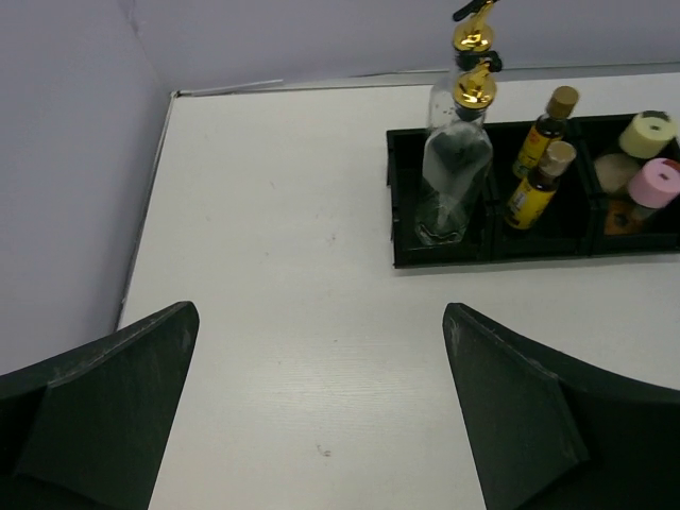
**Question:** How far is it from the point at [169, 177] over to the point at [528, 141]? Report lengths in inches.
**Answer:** 20.8 in

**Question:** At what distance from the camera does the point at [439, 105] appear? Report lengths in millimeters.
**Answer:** The point at [439, 105] sits about 420 mm away.

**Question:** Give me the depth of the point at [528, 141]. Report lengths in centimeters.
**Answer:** About 52.9 cm from the camera.

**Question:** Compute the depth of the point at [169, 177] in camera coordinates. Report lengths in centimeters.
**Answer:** Close to 65.9 cm.

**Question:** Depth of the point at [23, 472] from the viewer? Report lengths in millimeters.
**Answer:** Roughly 68 mm from the viewpoint.

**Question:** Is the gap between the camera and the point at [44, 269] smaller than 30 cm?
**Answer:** No.

